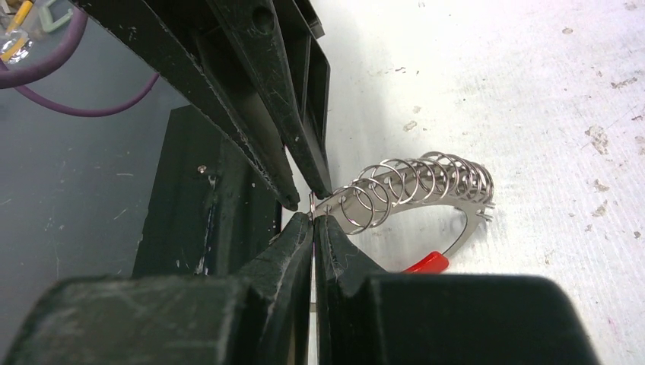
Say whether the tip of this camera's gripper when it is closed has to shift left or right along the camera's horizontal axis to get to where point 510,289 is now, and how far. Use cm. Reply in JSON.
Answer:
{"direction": "right", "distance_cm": 2.3}

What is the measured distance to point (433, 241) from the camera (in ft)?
0.722

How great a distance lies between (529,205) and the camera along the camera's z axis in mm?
211

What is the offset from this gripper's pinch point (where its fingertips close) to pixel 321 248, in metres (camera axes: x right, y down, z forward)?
(0.003, 0.003, -0.046)

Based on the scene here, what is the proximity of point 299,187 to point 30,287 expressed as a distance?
0.926ft

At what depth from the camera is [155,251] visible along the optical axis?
286 millimetres

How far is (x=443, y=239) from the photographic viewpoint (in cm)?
21.8

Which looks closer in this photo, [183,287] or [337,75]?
[183,287]

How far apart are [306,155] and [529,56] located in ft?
0.739

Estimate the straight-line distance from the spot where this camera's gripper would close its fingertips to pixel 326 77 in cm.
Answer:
8.1

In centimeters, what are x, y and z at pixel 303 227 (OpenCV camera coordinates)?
(-0.6, 1.7, 12.4)

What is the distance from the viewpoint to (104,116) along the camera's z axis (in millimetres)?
402

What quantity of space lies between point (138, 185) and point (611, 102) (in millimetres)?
402

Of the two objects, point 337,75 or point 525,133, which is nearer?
point 525,133

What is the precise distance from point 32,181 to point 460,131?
47.5 cm

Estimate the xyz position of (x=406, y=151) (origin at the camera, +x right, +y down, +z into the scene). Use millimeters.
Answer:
(67, -23, 255)

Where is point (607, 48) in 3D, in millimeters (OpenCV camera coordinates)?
(214, -99, 243)

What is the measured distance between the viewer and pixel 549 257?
0.640 ft

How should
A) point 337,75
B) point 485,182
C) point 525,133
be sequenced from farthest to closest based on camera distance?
point 337,75
point 525,133
point 485,182

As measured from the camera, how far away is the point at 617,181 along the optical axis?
202mm

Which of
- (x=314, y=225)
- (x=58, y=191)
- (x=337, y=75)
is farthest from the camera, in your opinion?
(x=58, y=191)

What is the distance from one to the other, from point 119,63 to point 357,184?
436 millimetres

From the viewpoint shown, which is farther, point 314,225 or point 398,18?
point 398,18

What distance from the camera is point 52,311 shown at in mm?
32

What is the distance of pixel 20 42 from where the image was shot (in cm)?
54.4

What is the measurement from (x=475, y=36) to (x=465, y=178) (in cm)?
17.9

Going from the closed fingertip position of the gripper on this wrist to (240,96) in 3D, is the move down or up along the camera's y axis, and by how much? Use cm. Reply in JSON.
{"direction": "up", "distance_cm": 5.6}
